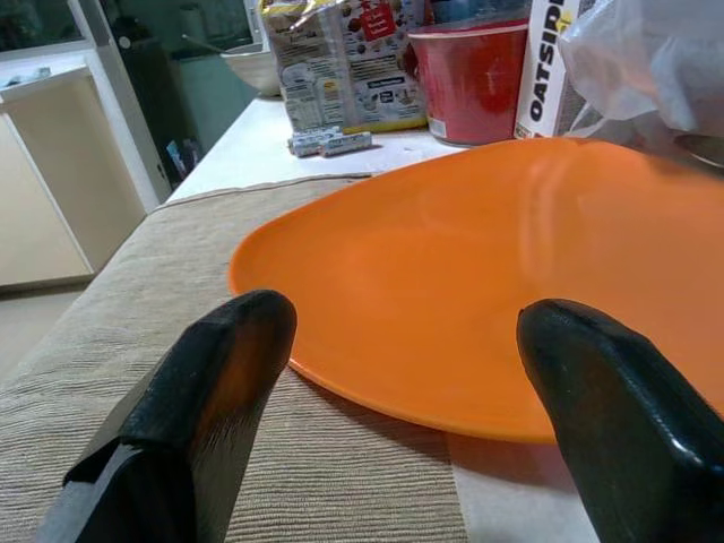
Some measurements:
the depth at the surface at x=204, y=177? Approx. 38.9 centimetres.
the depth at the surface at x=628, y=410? Approx. 6.7 centimetres.
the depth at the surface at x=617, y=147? Approx. 27.6 centimetres.
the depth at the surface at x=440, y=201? Approx. 26.7 centimetres.
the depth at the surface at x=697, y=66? Approx. 23.6 centimetres.
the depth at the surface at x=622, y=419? Approx. 6.8 centimetres.
